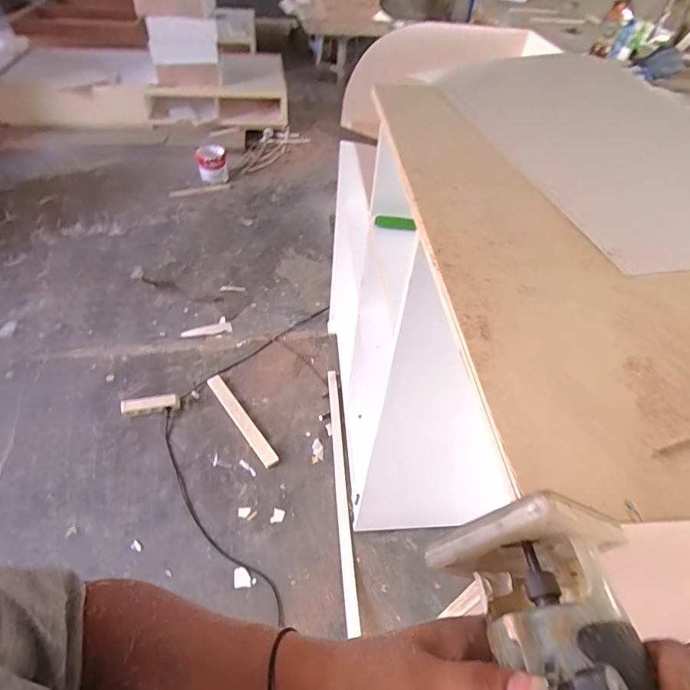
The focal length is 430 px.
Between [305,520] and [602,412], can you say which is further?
[305,520]

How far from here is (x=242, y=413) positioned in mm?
1685

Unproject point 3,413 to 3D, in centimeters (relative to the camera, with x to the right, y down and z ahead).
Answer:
(-129.5, 26.0, 164.4)

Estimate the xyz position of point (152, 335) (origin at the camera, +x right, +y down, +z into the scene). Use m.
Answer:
(-0.877, -0.044, 1.982)

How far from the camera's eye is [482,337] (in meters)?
0.38

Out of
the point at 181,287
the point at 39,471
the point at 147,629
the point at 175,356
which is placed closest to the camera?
the point at 147,629

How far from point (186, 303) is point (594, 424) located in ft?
6.59

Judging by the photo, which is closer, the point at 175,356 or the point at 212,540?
the point at 212,540

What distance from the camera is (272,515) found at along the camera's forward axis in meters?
1.42

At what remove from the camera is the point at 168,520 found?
1.41 metres

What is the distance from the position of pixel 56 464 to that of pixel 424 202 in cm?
158.6

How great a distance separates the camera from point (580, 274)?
1.516 ft

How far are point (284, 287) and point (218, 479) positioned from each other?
109.6cm

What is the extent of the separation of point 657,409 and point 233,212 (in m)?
2.74

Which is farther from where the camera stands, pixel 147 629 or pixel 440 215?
pixel 440 215

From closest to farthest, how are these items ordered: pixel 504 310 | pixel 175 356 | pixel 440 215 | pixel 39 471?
pixel 504 310 < pixel 440 215 < pixel 39 471 < pixel 175 356

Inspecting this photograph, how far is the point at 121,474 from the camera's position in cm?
146.4

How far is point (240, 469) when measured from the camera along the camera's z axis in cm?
154.3

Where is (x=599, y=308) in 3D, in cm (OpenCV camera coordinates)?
(24.6, -3.5, 42.1)

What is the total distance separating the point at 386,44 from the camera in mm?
1229

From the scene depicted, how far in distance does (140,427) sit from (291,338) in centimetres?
72.7

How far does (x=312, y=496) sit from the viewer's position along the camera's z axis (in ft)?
4.89

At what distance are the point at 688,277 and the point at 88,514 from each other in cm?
164.2
